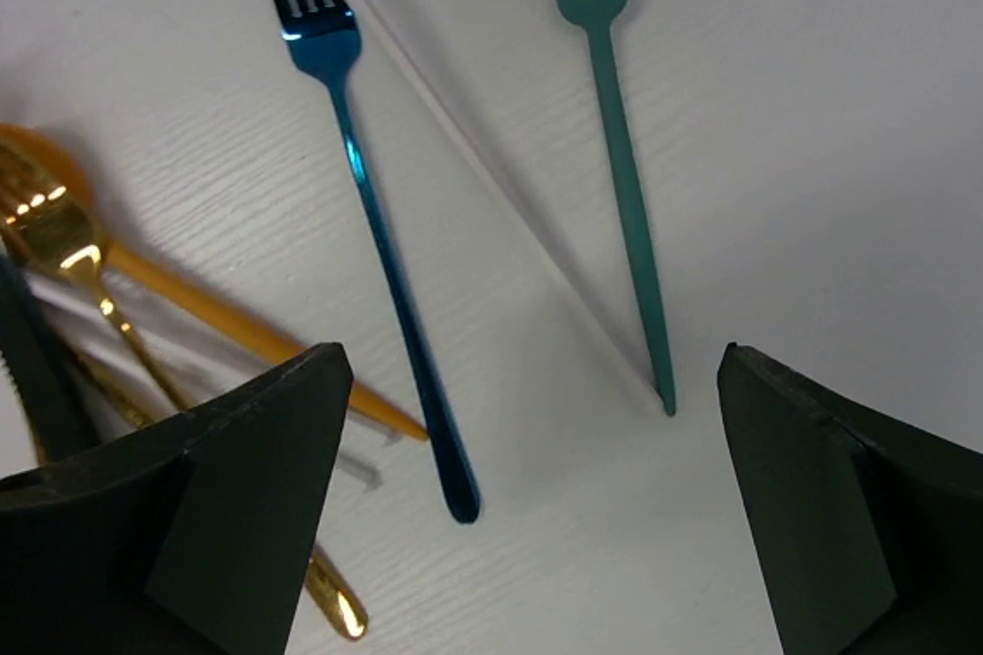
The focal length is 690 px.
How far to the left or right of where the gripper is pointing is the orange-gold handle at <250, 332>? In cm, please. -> 9.2 centimeters to the left
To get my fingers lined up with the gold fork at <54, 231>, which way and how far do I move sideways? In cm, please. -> 15.0 centimeters to the left
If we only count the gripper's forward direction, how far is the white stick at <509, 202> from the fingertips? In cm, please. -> 8.2 centimeters
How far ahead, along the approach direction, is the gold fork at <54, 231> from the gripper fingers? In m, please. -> 0.064 meters
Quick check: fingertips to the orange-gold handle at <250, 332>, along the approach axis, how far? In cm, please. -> 4.8 centimeters
